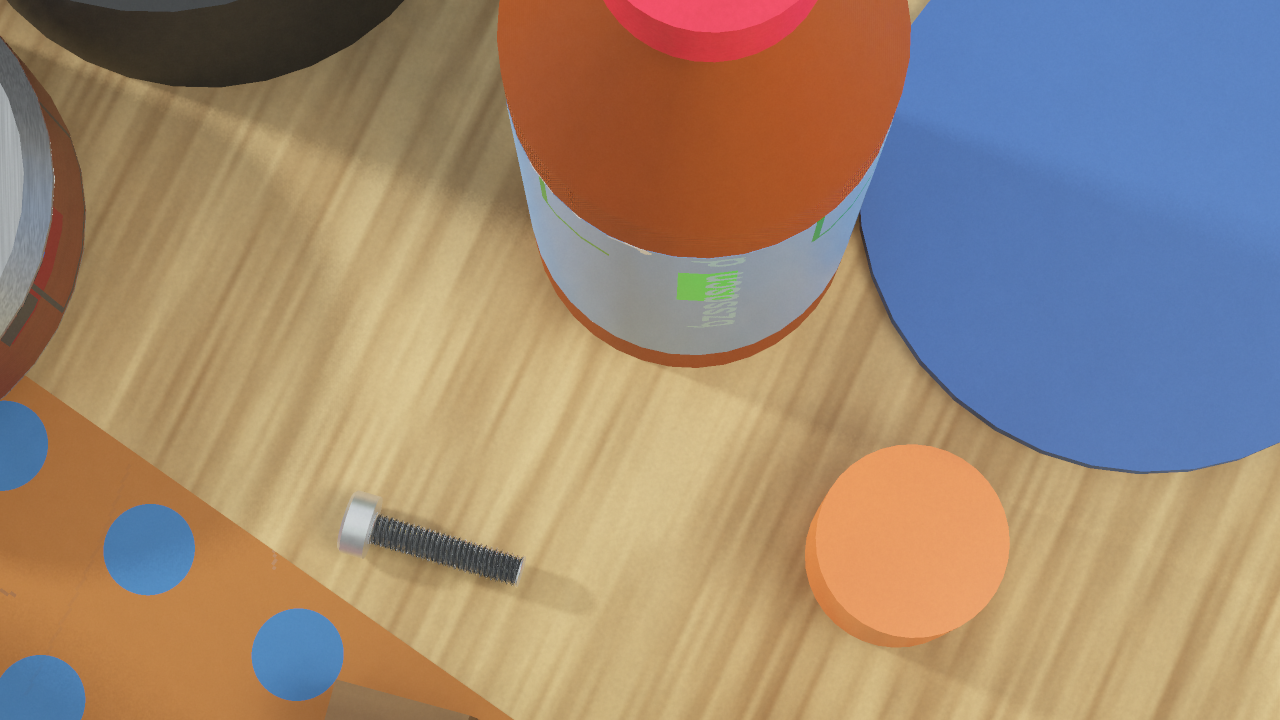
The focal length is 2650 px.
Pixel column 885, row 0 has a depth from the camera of 14.0 inches.
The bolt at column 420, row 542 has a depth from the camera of 18.2 inches.
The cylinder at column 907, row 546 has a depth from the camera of 17.3 inches.
